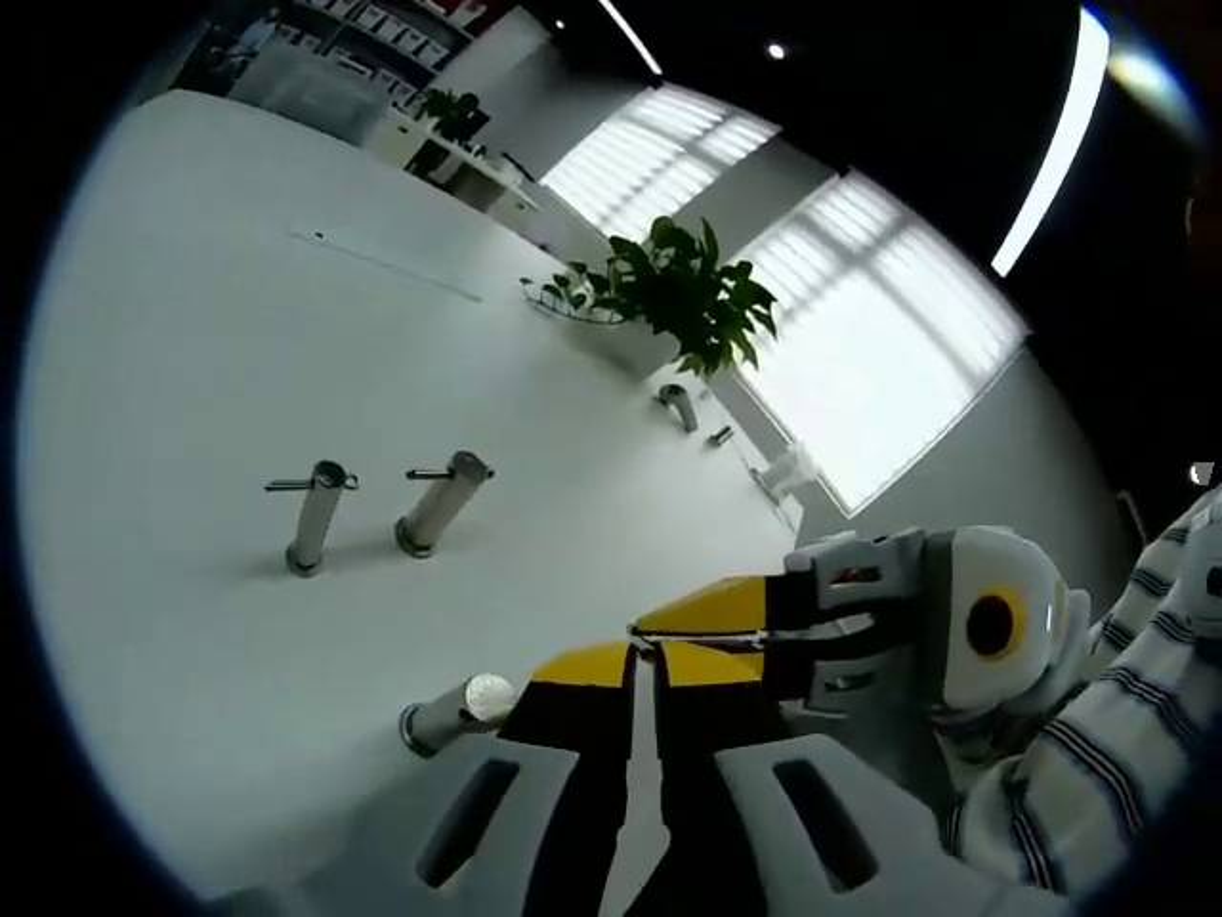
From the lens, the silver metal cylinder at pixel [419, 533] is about one hundred eighty-four millimetres away.
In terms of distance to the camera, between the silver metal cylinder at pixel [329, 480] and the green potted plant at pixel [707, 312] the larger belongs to the green potted plant.
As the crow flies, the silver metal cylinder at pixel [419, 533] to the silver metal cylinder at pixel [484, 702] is one hundred ten millimetres.
